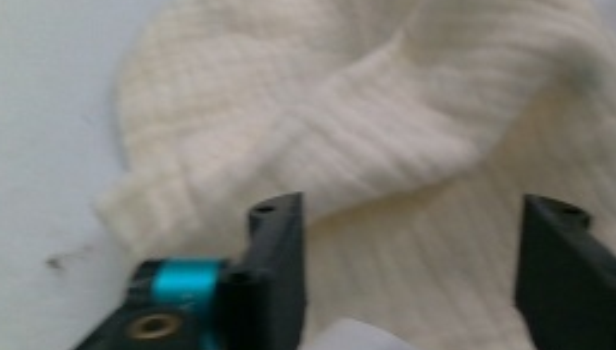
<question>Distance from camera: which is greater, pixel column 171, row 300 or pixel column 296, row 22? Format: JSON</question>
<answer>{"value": "pixel column 296, row 22"}</answer>
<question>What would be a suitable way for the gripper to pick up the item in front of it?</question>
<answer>Pinch a raised fold.</answer>
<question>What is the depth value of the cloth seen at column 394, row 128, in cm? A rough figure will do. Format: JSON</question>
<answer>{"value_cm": 12}</answer>
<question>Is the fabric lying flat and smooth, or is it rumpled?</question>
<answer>It is rumpled, with loose folds.</answer>
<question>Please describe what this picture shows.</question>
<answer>A slightly blurry close view shows a cream, ribbed cloth bunched on a pale surface, with the dark fingers of a gripper and a teal part visible along the lower edge.</answer>
